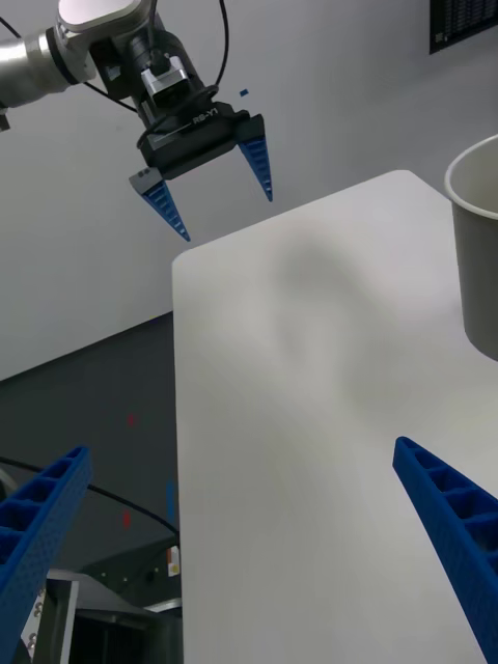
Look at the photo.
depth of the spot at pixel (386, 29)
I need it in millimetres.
Roughly 1488 mm.
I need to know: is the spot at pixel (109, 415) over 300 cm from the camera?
no
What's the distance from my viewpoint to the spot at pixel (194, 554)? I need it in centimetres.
It's about 46.5 cm away.
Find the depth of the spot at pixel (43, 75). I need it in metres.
0.526 m from the camera.
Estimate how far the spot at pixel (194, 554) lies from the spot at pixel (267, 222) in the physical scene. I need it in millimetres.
About 744 mm, straight-line.
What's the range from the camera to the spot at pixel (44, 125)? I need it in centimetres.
Its depth is about 146.8 cm.
